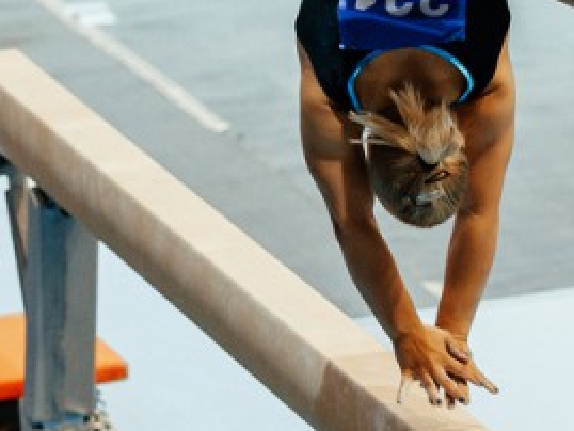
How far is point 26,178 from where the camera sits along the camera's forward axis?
8.53 metres

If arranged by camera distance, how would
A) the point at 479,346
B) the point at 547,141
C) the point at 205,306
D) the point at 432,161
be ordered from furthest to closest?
the point at 547,141 > the point at 479,346 > the point at 205,306 > the point at 432,161

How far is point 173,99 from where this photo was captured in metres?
14.1

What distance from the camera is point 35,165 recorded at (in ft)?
26.4

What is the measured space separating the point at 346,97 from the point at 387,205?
0.54ft

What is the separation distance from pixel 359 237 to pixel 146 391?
373 cm

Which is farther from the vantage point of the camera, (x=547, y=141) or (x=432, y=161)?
(x=547, y=141)

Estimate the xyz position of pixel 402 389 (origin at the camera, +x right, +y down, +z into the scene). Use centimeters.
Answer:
(15, 23, 620)

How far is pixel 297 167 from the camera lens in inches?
518

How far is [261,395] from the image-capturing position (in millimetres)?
9989

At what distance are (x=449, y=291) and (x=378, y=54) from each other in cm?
72

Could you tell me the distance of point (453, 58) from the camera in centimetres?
603

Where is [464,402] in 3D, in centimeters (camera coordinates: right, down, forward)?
(23, 24, 620)

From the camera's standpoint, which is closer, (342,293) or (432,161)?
(432,161)

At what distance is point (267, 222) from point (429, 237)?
42 centimetres

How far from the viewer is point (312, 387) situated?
21.4 ft

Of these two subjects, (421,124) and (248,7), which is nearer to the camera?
(421,124)

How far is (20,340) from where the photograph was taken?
9489 millimetres

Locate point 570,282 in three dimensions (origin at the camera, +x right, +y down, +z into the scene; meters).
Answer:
(0.69, 0.16, 11.55)

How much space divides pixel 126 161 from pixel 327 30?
1.60m

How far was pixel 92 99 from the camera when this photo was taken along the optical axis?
14.1 meters

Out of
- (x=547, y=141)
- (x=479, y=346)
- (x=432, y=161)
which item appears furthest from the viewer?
(x=547, y=141)

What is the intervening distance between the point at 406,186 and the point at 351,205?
0.35m
